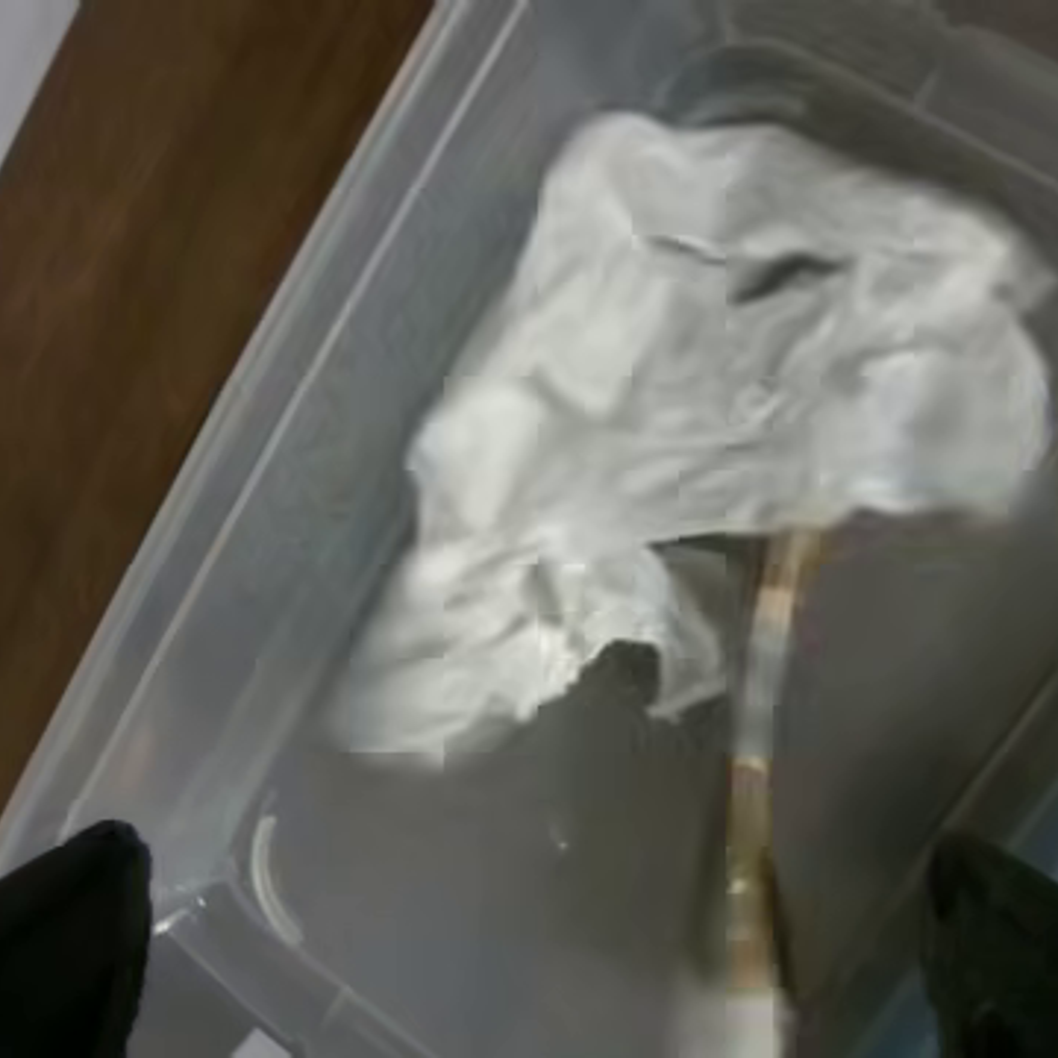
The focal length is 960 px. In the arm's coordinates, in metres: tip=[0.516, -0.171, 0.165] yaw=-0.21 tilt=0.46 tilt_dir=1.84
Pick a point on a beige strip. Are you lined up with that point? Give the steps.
Beige strip: at (759, 768)
Going straight down, the gripper lands at: (663, 656)
Gap right in the picture ~ 0.024 m
Gap up in the picture ~ -0.030 m
Picture right, in the arm's axes = (cos(yaw), sin(yaw)) = (cos(-0.21), sin(-0.21)) = (0.978, -0.208)
Picture up, in the arm's axes = (-sin(yaw), cos(yaw)) = (0.208, 0.978)
Move = gap right * picture right + gap up * picture up = 0.024 * (0.978, -0.208) + (-0.030) * (0.208, 0.978) = (0.017, -0.034) m
Target = tip + move = (0.516, -0.171) + (0.017, -0.034) = (0.533, -0.205) m
Length of the move = sqrt(0.017**2 + (-0.034)**2) = 0.038 m
Lined up (within 0.02 m)? 0.038 >= 0.02, so no
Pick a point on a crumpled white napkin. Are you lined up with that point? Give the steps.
Crumpled white napkin: at (715, 386)
Going straight down, the gripper lands at: (663, 656)
Gap right in the picture ~ 0.013 m
Gap up in the picture ~ 0.065 m
Picture right, in the arm's axes = (cos(yaw), sin(yaw)) = (cos(-0.21), sin(-0.21)) = (0.978, -0.208)
Picture up, in the arm's axes = (-sin(yaw), cos(yaw)) = (0.208, 0.978)
Move = gap right * picture right + gap up * picture up = 0.013 * (0.978, -0.208) + 0.065 * (0.208, 0.978) = (0.026, 0.061) m
Target = tip + move = (0.516, -0.171) + (0.026, 0.061) = (0.542, -0.110) m
Length of the move = sqrt(0.026**2 + 0.061**2) = 0.066 m
Lined up (within 0.02 m)? 0.066 >= 0.02, so no
